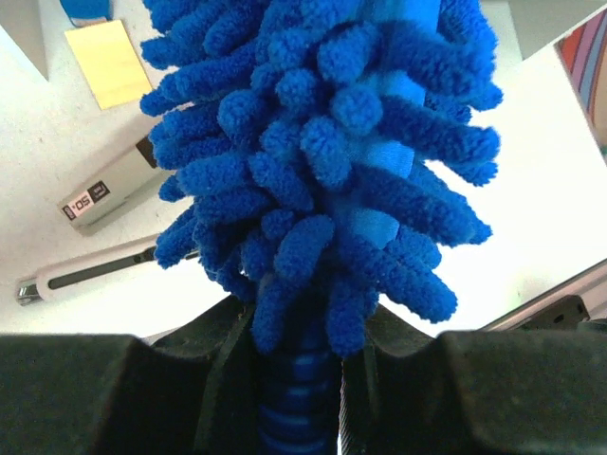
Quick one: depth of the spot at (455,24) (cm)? approximately 8.0 centimetres
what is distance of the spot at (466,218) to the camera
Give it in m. approximately 0.066 metres
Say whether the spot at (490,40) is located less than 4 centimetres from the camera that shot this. no
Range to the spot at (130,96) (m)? approximately 0.356 metres
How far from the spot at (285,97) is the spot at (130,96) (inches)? approximately 13.5 inches
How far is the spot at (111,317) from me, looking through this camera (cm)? approximately 32.9 centimetres
